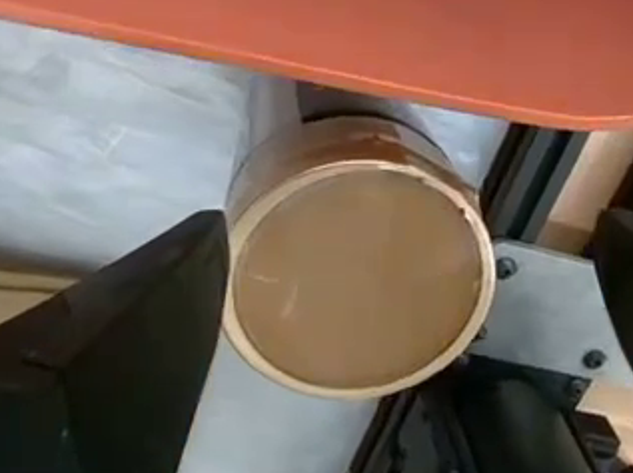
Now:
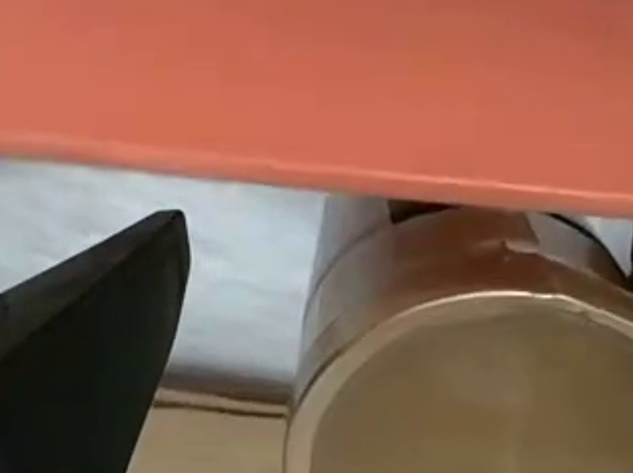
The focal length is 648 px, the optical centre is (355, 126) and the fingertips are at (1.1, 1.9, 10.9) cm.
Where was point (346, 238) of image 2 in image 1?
[267, 132]
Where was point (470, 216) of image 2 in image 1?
[355, 120]
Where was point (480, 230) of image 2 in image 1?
[361, 127]
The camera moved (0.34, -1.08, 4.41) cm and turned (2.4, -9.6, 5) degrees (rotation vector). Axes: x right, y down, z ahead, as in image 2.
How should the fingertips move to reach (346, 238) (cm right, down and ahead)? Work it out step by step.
Same point in image 1: (267, 132)
Lens distortion: small
Corrected for the turn = (267, 132) rotated by (-2.4, 9.6, -5) degrees = (378, 162)
Parallax in y = 162 - 238 = -76 px
Pixels from centre = 162 - 126 = 36 px
Depth = (focal length * move down - pixels from centre * move ahead) / parallax = (648 * (-1.08) - 36 * 4.41) / (-76) = (-699.84 - 158.76) / (-76) = -858.6 / (-76) = 11.3 cm
Right of the camera = (x - centre x) * depth / focal length = (346 - 355) * 11.3 / 648 = -0.2 cm
Down from the camera = (y - centre y) * depth / focal length = (238 - 126) * 11.3 / 648 = 2.0 cm
From the fingertips = (right, down, depth) - fingertips = (-0.2, 2.0, 11.3) - (1.1, 1.9, 10.9) = (-1.3, 0.1, 0.4) cm
Between the fingers? yes
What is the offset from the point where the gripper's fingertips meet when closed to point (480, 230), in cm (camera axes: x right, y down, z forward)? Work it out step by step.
Same point in image 1: (361, 127)
Lens distortion: small
Corrected for the turn = (361, 127) rotated by (-2.4, 9.6, -5) degrees = (472, 149)
Parallax in y = 149 - 230 = -81 px
Pixels from centre = 149 - 126 = 23 px
Depth = (focal length * move down - pixels from centre * move ahead) / parallax = (648 * (-1.08) - 23 * 4.41) / (-81) = (-699.84 - 101.43) / (-81) = -801.27 / (-81) = 9.9 cm
Right of the camera = (x - centre x) * depth / focal length = (480 - 355) * 9.9 / 648 = 1.9 cm
Down from the camera = (y - centre y) * depth / focal length = (230 - 126) * 9.9 / 648 = 1.6 cm
From the fingertips = (right, down, depth) - fingertips = (1.9, 1.6, 9.9) - (1.1, 1.9, 10.9) = (0.8, -0.3, -1.0) cm
Between the fingers? yes
